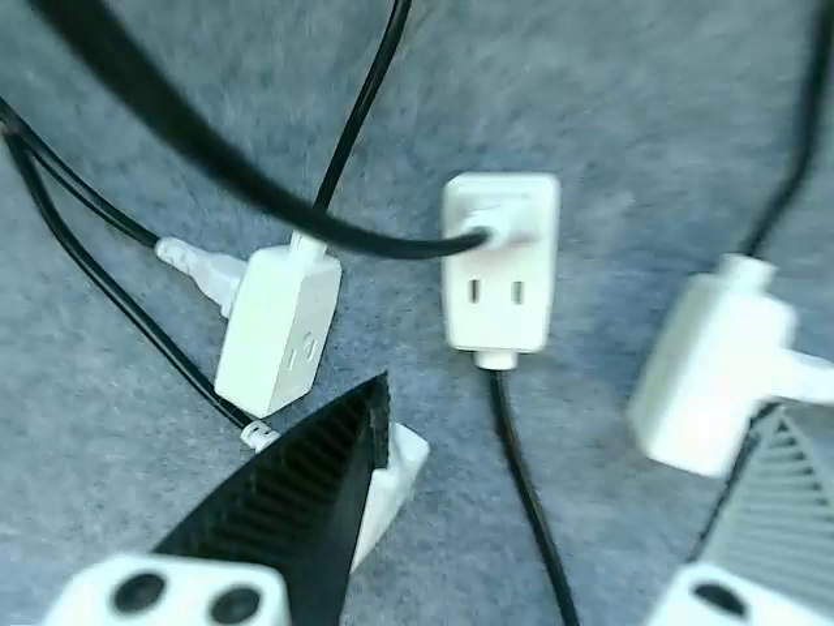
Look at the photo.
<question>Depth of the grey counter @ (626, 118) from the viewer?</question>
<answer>It's about 15.9 centimetres away.</answer>
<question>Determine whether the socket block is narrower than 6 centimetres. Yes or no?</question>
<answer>Yes.</answer>
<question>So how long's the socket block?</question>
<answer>It's 5.7 centimetres long.</answer>
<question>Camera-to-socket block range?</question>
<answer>Estimated at 16.0 centimetres.</answer>
